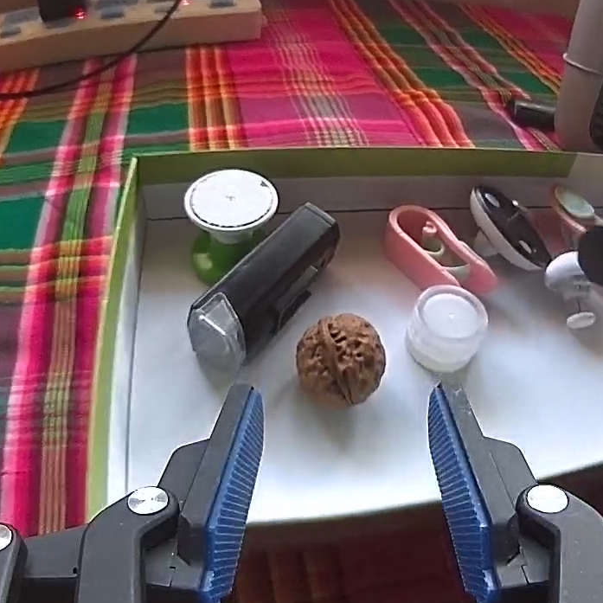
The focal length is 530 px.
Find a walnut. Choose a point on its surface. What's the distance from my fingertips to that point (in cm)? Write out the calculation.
Where the fingertips would meet: pixel (343, 401), depth ≈ 13.1 cm
Walnut: pixel (343, 350), depth ≈ 16.0 cm
Forward = object depth − fingertip depth = 16.0 − 13.1 = 2.9 cm
Right of the fingertips ≈ 0.0 cm
Down from the fingertips ≈ -0.8 cm
Distance = √(forward² + right² + down²) = √(2.9² + 0.0² + (-0.8)²) = 3.0 cm
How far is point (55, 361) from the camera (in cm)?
17.2
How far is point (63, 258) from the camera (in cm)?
20.3
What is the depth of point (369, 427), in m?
0.168
